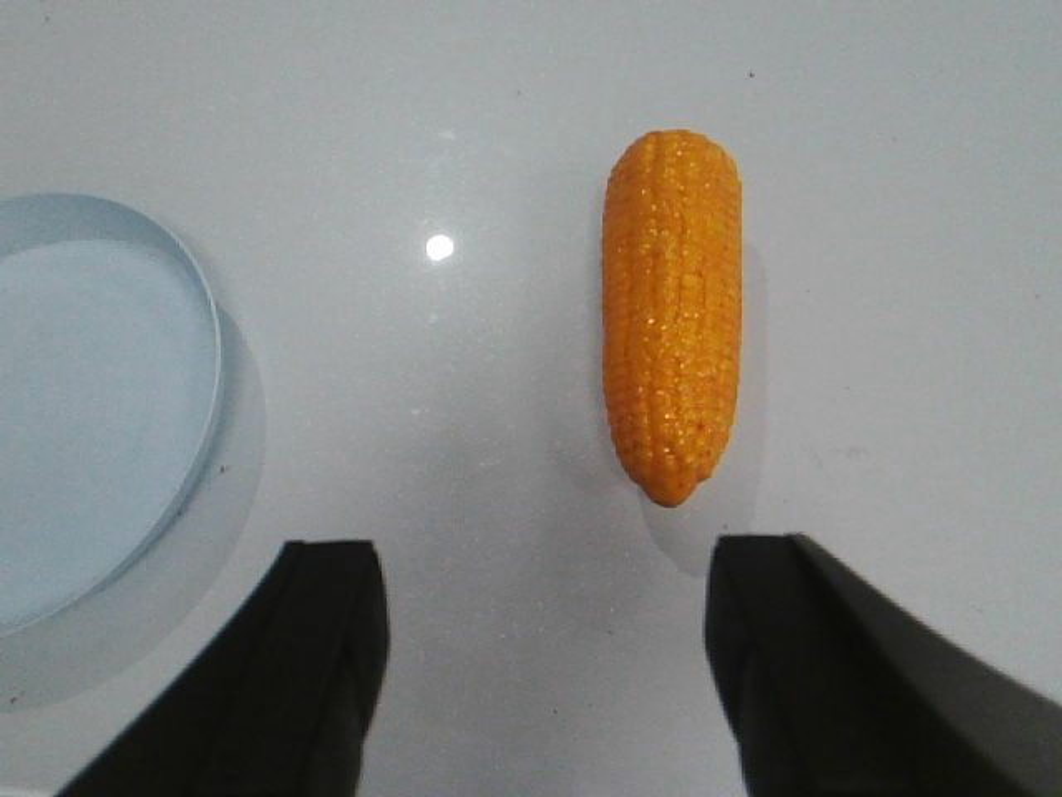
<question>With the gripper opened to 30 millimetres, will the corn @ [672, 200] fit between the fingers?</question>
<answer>nope</answer>
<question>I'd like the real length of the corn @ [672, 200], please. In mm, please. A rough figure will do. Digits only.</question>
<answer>130</answer>
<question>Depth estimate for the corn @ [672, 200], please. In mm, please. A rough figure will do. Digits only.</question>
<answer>278</answer>
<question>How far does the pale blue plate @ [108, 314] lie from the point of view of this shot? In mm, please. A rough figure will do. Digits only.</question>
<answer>343</answer>
